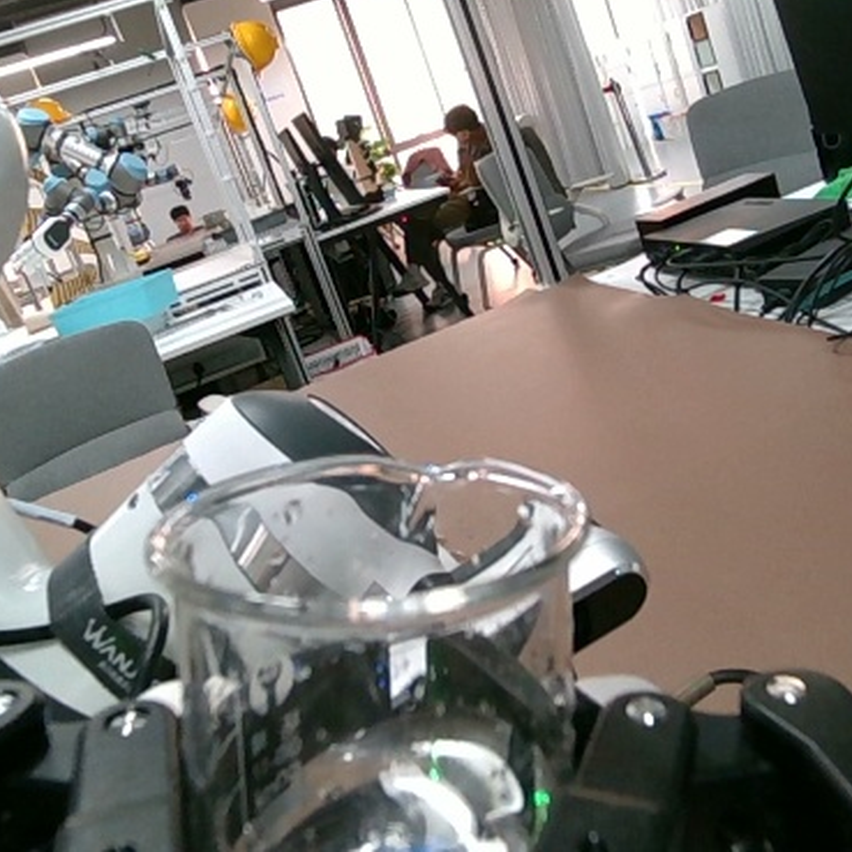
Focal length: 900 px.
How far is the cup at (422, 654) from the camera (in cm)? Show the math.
Physical size ≈ 5.0 cm
Edge pixels: (178, 654), (569, 654)
Size in the image = 569 − 178 = 391 px
Distance from the camera = focal length × physical size / size in the image = 900 × 5.0 / 391 = 11.5 cm
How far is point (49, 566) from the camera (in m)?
0.355
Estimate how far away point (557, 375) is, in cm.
100.2
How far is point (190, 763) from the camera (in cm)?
10.7
